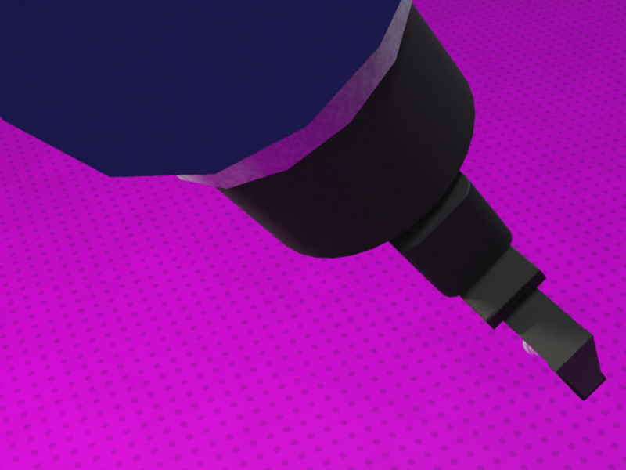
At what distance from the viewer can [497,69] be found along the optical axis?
1.20 metres

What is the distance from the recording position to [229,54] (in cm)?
15.3

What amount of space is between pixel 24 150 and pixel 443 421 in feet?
2.12

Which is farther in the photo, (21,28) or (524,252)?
(524,252)

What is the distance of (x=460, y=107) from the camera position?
224mm

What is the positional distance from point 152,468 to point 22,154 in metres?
0.53

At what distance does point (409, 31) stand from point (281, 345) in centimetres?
63.8

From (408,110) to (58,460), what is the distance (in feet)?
2.02

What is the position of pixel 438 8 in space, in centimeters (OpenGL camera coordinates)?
(19.0, 34.3, -135.5)

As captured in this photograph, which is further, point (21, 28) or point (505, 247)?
point (505, 247)

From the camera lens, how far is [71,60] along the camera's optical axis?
0.439ft

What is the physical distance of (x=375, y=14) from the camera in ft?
0.57

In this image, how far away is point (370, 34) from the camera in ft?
0.57

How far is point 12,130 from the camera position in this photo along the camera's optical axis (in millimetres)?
1149

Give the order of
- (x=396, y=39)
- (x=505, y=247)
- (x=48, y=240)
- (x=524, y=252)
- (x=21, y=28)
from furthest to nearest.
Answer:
(x=48, y=240)
(x=524, y=252)
(x=505, y=247)
(x=396, y=39)
(x=21, y=28)

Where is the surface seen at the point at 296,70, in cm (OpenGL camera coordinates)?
(-0.3, 3.0, -16.6)

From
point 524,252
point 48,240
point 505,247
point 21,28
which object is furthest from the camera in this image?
point 48,240

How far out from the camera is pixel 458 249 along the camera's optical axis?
23.4 cm

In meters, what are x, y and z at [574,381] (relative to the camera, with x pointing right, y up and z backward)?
(0.076, -0.042, -0.259)

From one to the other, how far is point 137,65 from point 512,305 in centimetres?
13.4

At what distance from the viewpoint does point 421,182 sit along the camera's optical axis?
218 mm

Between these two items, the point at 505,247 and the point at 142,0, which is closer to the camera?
the point at 142,0

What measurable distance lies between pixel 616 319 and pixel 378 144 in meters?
0.68
